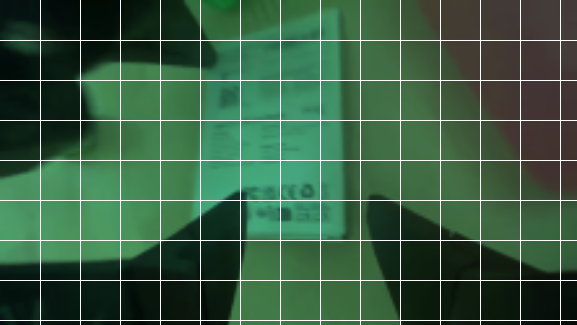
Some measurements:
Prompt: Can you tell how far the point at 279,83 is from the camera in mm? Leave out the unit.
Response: 155

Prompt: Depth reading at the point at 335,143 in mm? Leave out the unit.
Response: 137

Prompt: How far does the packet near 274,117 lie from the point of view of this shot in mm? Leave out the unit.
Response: 152

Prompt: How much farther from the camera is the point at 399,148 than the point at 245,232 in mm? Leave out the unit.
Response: 48

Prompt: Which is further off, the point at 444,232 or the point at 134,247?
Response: point at 134,247

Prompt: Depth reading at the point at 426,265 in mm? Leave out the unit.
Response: 71

